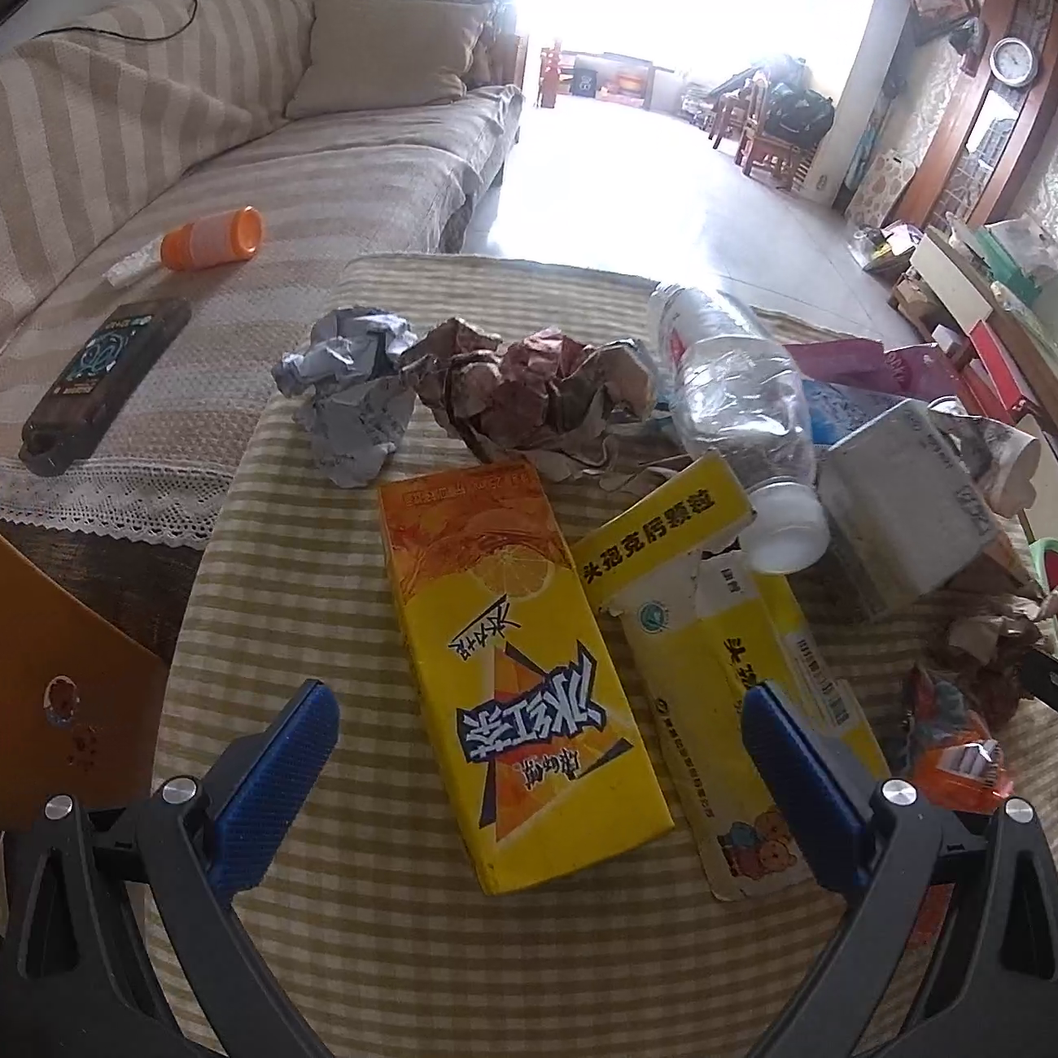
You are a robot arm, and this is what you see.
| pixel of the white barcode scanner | White barcode scanner not visible |
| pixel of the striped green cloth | (346, 570) |
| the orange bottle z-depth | 34.4 centimeters |
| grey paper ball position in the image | (354, 391) |
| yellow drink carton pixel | (517, 668) |
